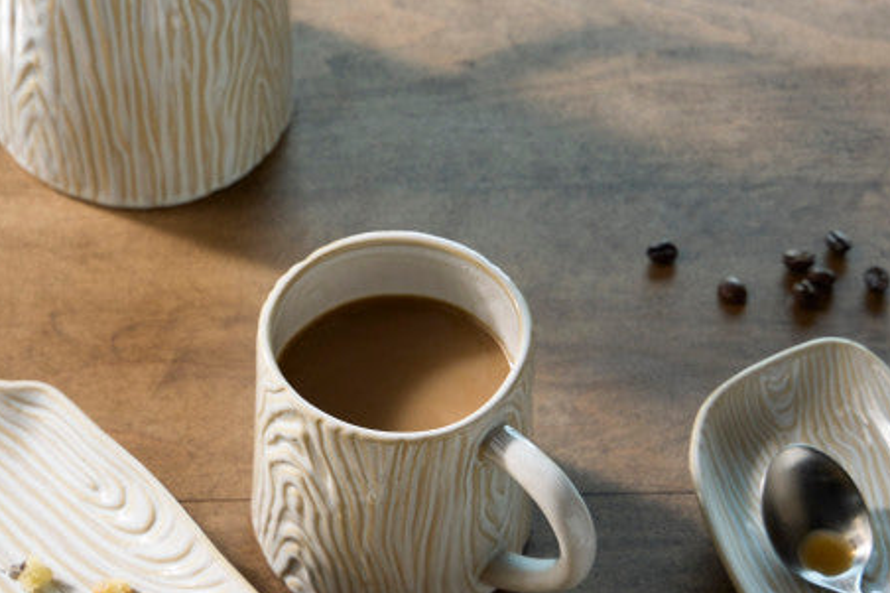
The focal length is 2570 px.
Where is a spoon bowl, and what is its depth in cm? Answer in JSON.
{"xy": [816, 517], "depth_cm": 81.4}
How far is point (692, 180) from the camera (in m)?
0.916
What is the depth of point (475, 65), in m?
0.949
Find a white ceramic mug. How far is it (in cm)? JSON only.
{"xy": [410, 481], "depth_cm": 74.8}
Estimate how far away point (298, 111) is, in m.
0.934
